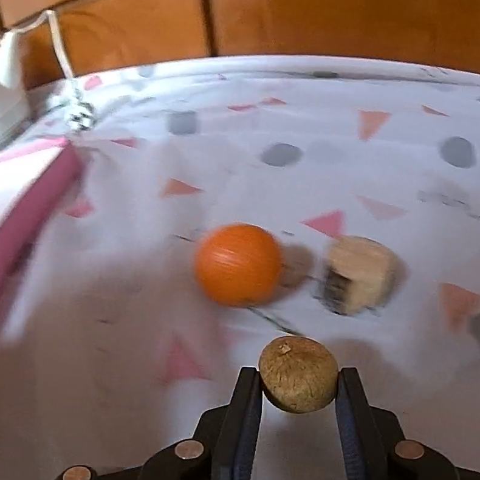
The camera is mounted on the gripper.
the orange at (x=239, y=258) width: 4.1 centimetres
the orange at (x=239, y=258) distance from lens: 16.4 centimetres
